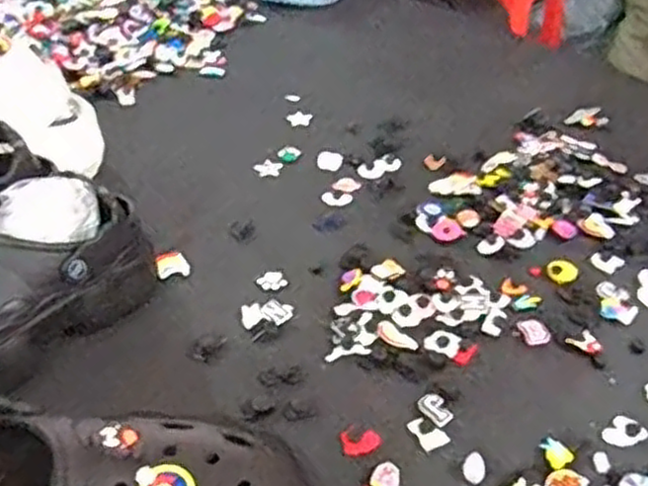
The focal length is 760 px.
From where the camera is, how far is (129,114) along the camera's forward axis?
2.983 ft

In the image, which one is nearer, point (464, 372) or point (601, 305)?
point (464, 372)

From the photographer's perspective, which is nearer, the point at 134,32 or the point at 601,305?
the point at 601,305

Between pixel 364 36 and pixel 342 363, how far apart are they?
63.7 centimetres

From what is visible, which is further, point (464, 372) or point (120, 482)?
point (464, 372)

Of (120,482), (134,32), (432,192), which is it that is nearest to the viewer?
(120,482)

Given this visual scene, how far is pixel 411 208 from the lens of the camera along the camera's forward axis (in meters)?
0.748

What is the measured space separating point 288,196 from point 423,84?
11.02 inches

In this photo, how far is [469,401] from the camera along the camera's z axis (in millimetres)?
557

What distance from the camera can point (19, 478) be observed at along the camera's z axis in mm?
434

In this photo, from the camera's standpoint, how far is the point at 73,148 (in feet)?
2.474

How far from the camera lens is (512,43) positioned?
1094 mm

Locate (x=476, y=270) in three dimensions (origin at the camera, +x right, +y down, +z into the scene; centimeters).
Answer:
(13.7, 2.5, 67.6)

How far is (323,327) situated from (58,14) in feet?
2.406

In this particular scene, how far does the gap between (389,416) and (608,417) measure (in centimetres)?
16.0

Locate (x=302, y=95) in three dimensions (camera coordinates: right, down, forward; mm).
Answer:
(-26, -183, 950)

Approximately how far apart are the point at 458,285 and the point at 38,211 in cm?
34.7

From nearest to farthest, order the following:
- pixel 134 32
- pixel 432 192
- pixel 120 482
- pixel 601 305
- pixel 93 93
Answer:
pixel 120 482 < pixel 601 305 < pixel 432 192 < pixel 93 93 < pixel 134 32

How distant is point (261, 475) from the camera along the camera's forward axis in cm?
40.6

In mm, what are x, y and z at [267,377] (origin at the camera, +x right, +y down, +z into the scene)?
(-43, 103, 574)

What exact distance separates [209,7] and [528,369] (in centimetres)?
78.5

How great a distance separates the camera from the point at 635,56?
99.08 inches

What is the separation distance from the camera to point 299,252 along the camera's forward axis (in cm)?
69.9
